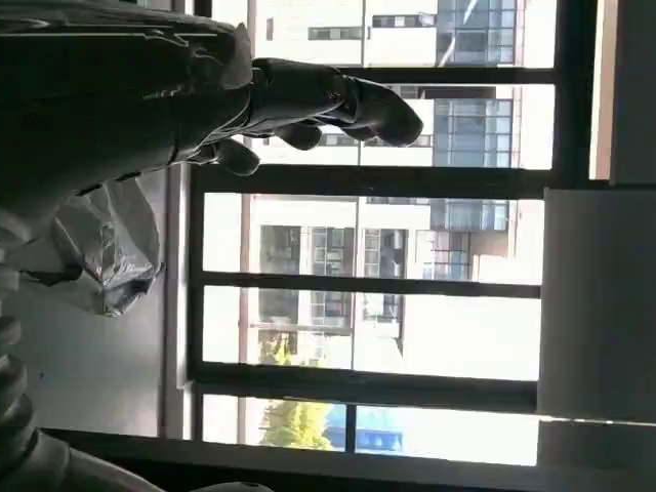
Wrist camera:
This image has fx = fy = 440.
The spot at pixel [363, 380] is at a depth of 2090 millimetres.
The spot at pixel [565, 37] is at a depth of 1768 millimetres.
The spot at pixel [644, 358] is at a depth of 1562 millimetres.
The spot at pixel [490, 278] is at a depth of 2032 millimetres.
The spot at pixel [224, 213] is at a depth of 2192 millimetres.
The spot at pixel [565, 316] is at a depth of 1654 millimetres.
